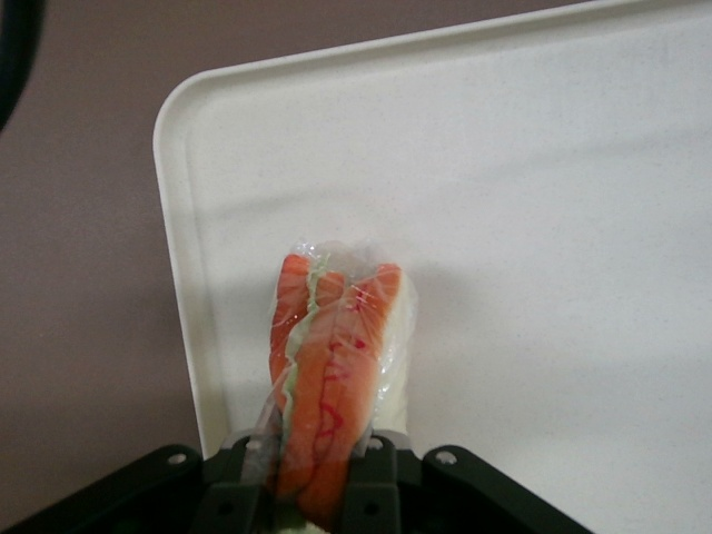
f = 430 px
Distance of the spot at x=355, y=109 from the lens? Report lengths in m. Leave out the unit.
0.203
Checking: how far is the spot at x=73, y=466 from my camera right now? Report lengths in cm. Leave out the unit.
25.0
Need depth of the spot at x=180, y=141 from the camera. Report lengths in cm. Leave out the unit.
21.3
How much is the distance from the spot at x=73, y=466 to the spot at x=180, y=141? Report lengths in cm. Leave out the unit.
19.8
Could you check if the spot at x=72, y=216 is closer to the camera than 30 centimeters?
Yes
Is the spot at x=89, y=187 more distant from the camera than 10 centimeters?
Yes
